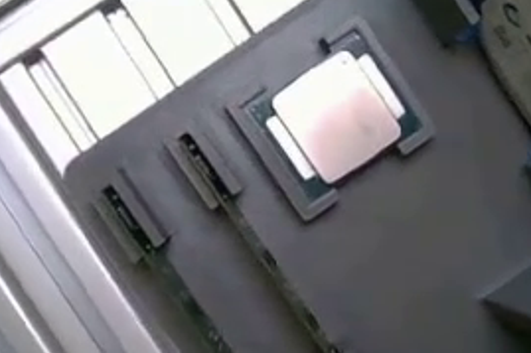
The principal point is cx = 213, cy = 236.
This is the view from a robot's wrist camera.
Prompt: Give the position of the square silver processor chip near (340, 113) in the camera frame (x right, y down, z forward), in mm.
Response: [50, -48, 306]

